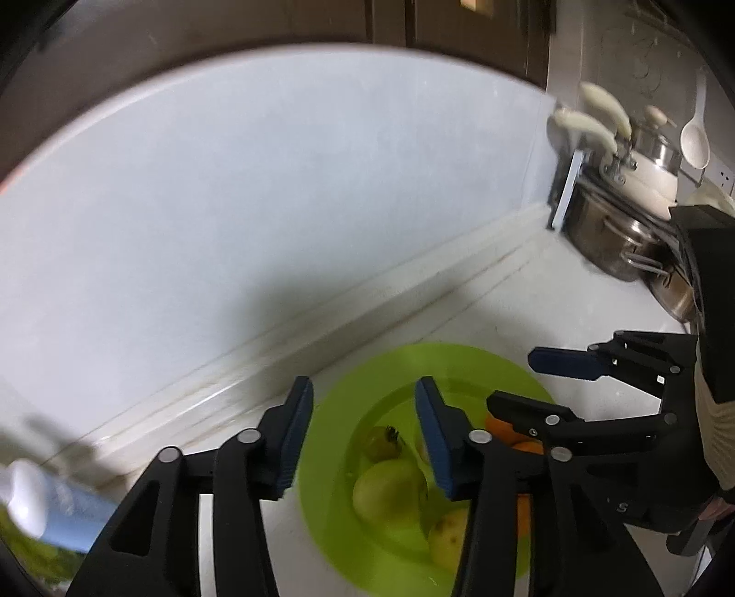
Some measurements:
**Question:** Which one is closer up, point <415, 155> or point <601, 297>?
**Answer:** Point <415, 155>

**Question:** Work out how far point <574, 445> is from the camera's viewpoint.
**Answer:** 8.8 cm

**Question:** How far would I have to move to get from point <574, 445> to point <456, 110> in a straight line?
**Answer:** 24.4 cm

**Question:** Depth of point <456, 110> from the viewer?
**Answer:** 18.1 cm

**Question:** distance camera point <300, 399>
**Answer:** 10.4 cm

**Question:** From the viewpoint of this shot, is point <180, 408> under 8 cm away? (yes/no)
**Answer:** No

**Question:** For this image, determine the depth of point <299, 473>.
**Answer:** 17.6 cm

